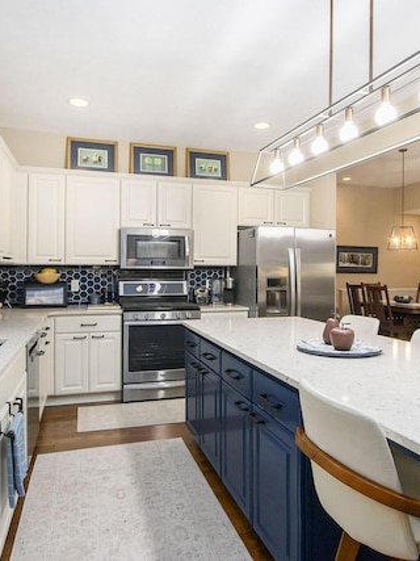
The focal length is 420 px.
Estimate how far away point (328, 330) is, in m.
2.03
